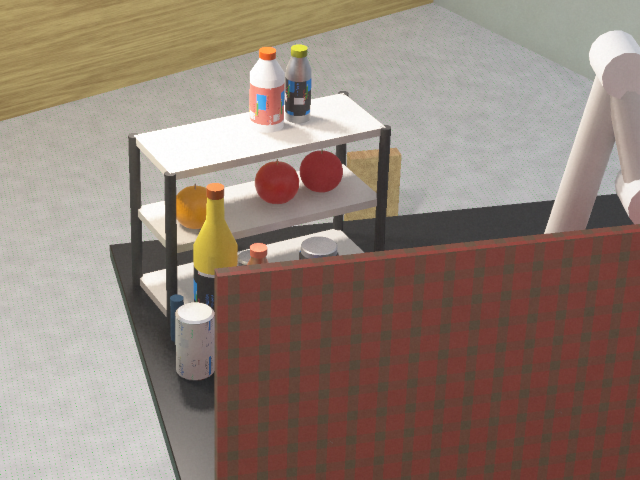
estimated depth of the can at pixel [194, 341] = 2.92m.
the bottle at pixel [298, 86] camera depth = 3.10m.
the spot at pixel [48, 115] observed depth = 5.77m.
